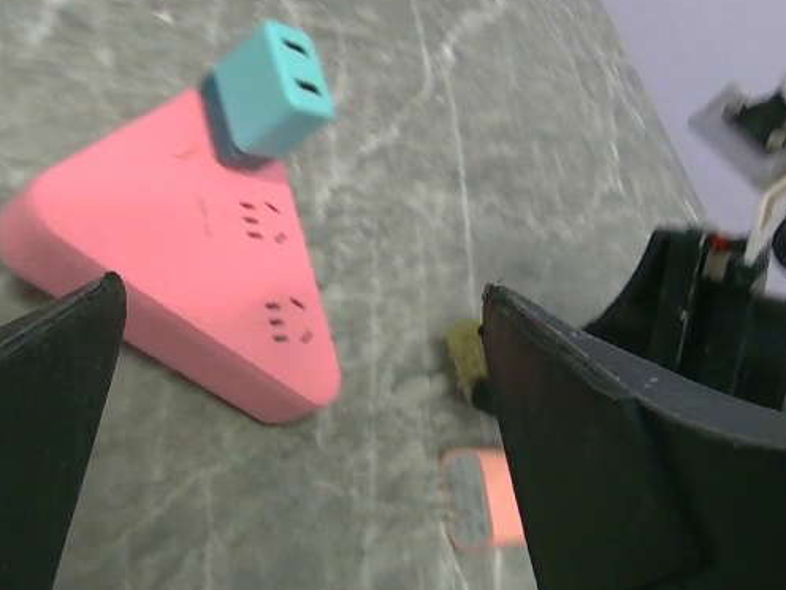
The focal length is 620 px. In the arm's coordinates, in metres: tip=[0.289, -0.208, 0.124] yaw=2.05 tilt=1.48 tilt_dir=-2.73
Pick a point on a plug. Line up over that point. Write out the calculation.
Plug: pixel (267, 94)
Where the gripper would land: (130, 402)
Offset right in the image: about 0.003 m
Offset up in the image: about 0.095 m
Image right, in the arm's axes = (cos(yaw), sin(yaw)) = (cos(2.05), sin(2.05)) = (-0.461, 0.887)
Image up, in the arm's axes = (-sin(yaw), cos(yaw)) = (-0.887, -0.461)
Move = offset right * image right + offset up * image up = 0.003 * (-0.461, 0.887) + 0.095 * (-0.887, -0.461) = (-0.086, -0.041) m
Goal = tip + move = (0.289, -0.208) + (-0.086, -0.041) = (0.203, -0.249) m
Distance to move = sqrt((-0.086)^2 + (-0.041)^2) = 0.095 m
Lined up already (within 0.02 m)? 0.095 >= 0.02, so no
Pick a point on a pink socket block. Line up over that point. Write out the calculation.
Pink socket block: pixel (203, 241)
Where the gripper would land: (130, 402)
Offset right in the image: about 0.001 m
Offset up in the image: about 0.048 m
Image right, in the arm's axes = (cos(yaw), sin(yaw)) = (cos(2.05), sin(2.05)) = (-0.461, 0.887)
Image up, in the arm's axes = (-sin(yaw), cos(yaw)) = (-0.887, -0.461)
Move = offset right * image right + offset up * image up = 0.001 * (-0.461, 0.887) + 0.048 * (-0.887, -0.461) = (-0.043, -0.021) m
Goal = tip + move = (0.289, -0.208) + (-0.043, -0.021) = (0.246, -0.229) m
Distance to move = sqrt((-0.043)^2 + (-0.021)^2) = 0.048 m
Lined up already (within 0.02 m)? 0.048 >= 0.02, so no
